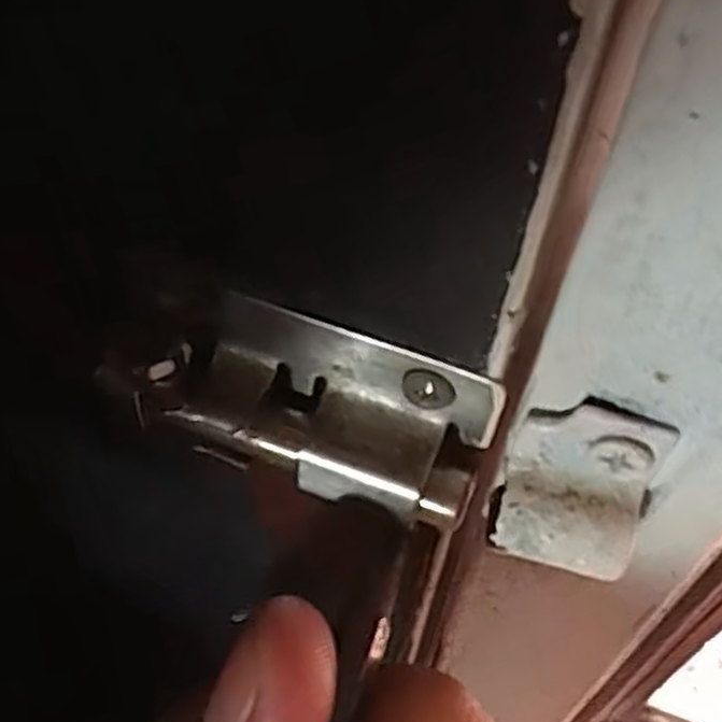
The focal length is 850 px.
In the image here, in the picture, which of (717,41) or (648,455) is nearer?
(717,41)

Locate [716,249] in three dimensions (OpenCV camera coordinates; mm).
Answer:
(29, -9, 70)

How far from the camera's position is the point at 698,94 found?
0.061 m

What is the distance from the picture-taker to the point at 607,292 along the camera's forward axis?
7.8 centimetres

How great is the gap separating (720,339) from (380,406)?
40mm

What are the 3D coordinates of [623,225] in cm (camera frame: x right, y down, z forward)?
(2.2, -1.1, 7.1)

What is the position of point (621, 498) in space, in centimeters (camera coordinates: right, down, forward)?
(3.0, 1.6, 9.6)

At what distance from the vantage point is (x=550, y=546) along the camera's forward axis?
0.096 metres

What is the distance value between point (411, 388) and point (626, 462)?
0.025m

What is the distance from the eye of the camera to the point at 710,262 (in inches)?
2.79

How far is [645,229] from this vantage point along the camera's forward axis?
2.79 inches

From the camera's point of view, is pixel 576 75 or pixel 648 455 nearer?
pixel 576 75

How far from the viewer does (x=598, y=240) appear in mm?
74

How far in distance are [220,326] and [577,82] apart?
2.08 inches

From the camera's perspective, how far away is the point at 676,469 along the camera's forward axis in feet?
0.308

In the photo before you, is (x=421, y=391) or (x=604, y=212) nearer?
(x=604, y=212)

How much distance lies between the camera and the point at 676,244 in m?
0.071

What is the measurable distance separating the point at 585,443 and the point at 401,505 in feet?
0.075

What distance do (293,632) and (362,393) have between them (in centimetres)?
2.8

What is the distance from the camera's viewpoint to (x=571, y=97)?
0.064 m

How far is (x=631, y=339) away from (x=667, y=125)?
0.024 m
